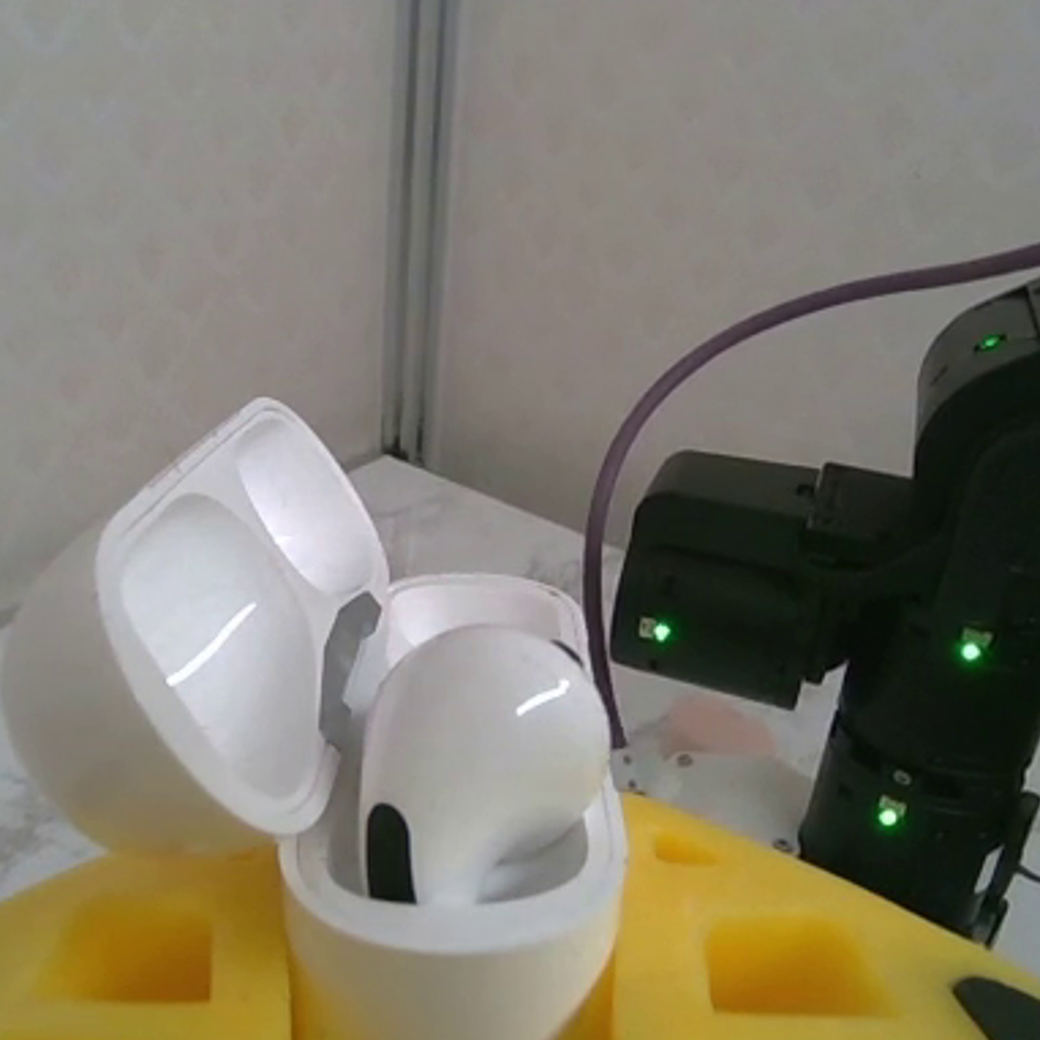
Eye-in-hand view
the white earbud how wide 0.6 inches.
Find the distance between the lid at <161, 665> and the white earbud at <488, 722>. 0.7 inches.
